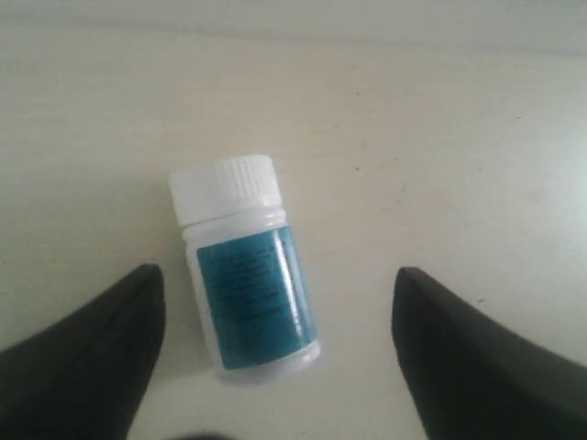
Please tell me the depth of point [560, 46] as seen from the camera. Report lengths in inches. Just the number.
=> 10.5
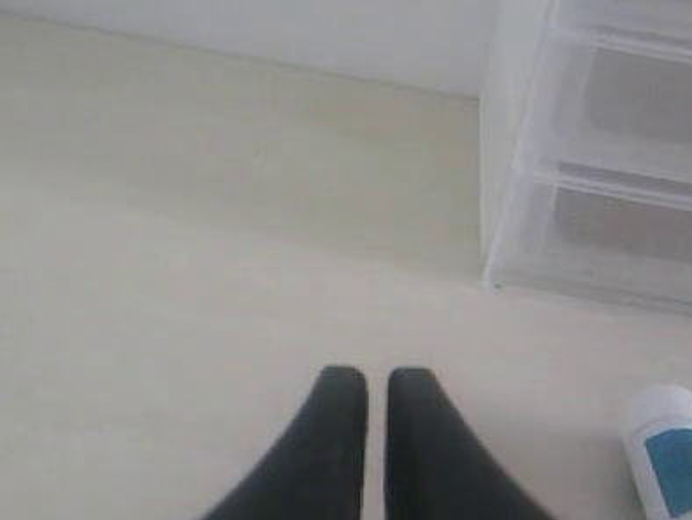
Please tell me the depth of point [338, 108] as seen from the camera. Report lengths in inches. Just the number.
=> 25.0
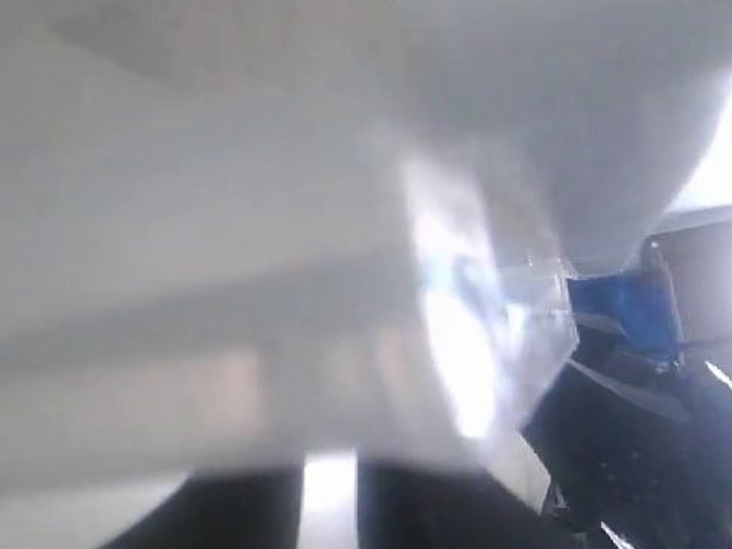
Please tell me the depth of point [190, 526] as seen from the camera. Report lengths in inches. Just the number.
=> 2.8
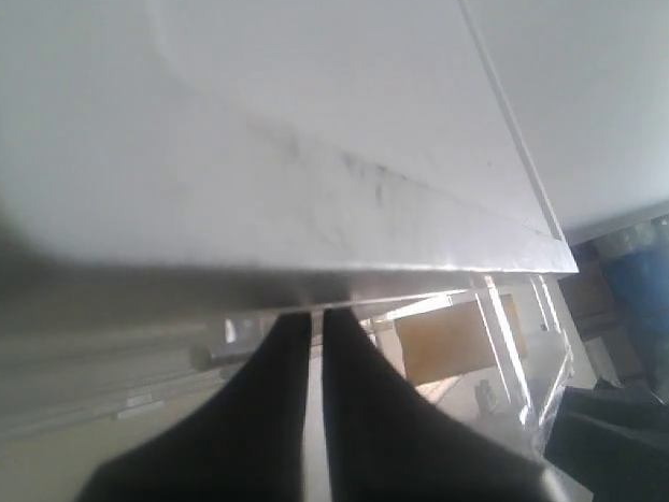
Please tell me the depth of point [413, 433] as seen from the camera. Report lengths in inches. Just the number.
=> 2.7
